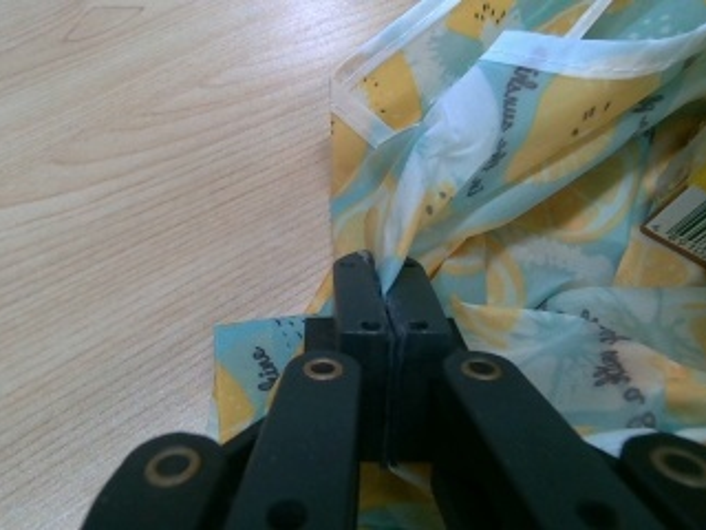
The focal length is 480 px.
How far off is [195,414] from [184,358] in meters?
0.015

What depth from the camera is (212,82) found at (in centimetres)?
16.1

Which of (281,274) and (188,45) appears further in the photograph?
(188,45)

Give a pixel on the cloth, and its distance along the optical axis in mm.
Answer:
[473, 166], 95 mm

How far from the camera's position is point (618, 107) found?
0.320 ft

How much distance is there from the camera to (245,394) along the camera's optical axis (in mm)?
94

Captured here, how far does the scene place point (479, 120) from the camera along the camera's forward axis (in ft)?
0.312

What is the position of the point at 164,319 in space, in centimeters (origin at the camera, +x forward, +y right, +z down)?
(12.3, -5.0, 1.4)

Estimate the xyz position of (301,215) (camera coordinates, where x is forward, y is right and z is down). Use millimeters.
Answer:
(138, -15, -14)

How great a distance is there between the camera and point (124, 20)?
17.4 cm

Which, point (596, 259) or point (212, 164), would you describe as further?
point (212, 164)

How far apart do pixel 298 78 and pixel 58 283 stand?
10.0cm

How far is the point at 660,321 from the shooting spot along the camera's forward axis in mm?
114

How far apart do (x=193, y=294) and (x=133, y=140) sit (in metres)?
0.059

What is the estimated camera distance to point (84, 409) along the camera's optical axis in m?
0.111

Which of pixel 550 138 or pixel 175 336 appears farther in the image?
pixel 175 336

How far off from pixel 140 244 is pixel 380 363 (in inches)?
3.38

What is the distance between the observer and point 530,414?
6.3cm
